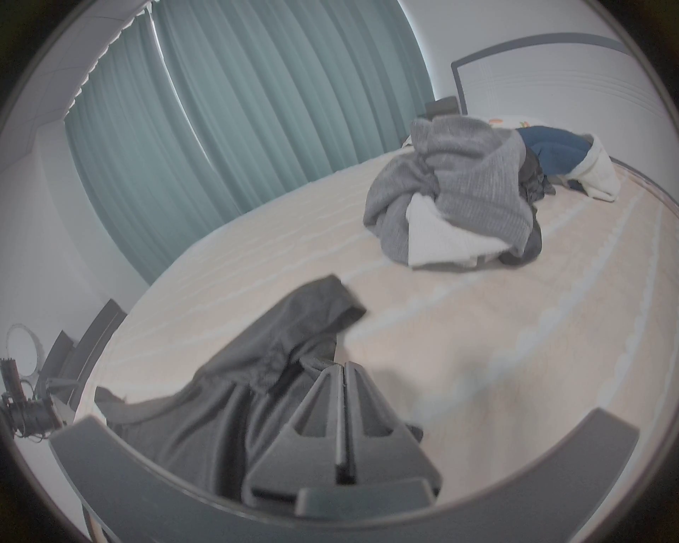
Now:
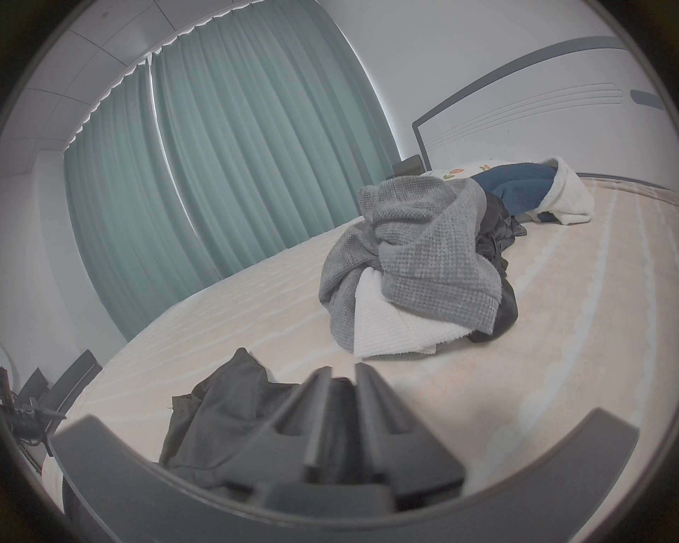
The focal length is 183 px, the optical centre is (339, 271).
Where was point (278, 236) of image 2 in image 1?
[301, 170]
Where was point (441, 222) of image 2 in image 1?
[494, 158]
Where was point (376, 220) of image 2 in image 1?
[431, 149]
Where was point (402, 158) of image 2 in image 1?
[436, 98]
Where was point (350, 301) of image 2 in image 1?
[402, 220]
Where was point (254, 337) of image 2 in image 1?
[299, 256]
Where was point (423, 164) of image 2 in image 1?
[459, 107]
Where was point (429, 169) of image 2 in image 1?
[464, 112]
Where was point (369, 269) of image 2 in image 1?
[419, 194]
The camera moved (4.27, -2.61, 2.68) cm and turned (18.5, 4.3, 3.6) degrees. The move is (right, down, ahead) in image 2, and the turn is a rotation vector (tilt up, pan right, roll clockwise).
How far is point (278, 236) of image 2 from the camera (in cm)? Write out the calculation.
Match in image 1: (301, 170)
Lens distortion: too large to triangulate
Depth ≈ 129.0 cm
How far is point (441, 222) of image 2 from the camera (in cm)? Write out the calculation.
Match in image 1: (494, 158)
Lens distortion: too large to triangulate
Depth ≈ 11.5 cm
